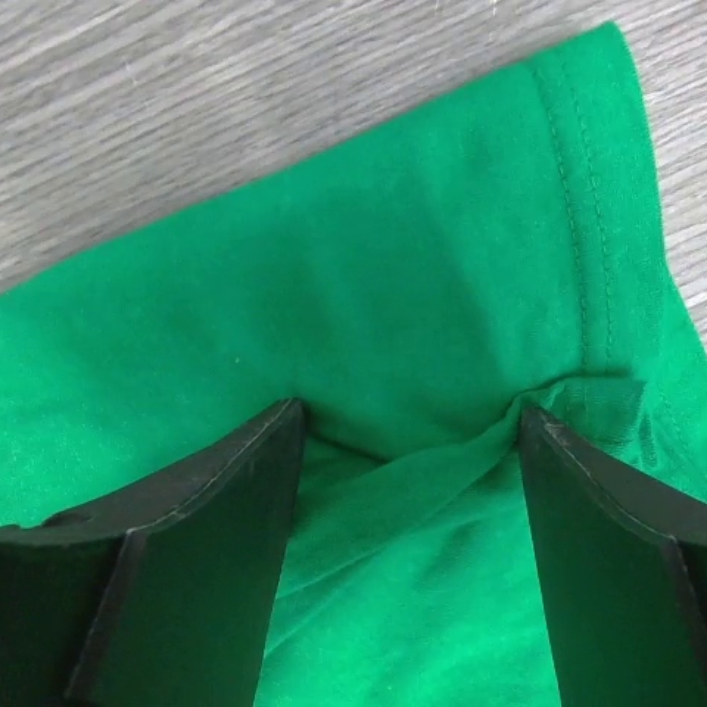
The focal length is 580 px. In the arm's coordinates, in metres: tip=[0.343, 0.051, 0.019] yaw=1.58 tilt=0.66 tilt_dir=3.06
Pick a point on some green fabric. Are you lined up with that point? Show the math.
Green fabric: pixel (457, 265)
Where the gripper would land, going straight down: (407, 415)
Gap right in the image ~ 0.012 m
Gap up in the image ~ 0.040 m
Image right, in the arm's axes = (cos(yaw), sin(yaw)) = (cos(1.58), sin(1.58)) = (-0.009, 1.000)
Image up, in the arm's axes = (-sin(yaw), cos(yaw)) = (-1.000, -0.009)
Move = gap right * image right + gap up * image up = 0.012 * (-0.009, 1.000) + 0.040 * (-1.000, -0.009) = (-0.040, 0.012) m
Target = tip + move = (0.343, 0.051) + (-0.040, 0.012) = (0.303, 0.063) m
Distance to move = sqrt((-0.040)**2 + 0.012**2) = 0.042 m
Lined up (within 0.02 m)? 0.042 >= 0.02, so no
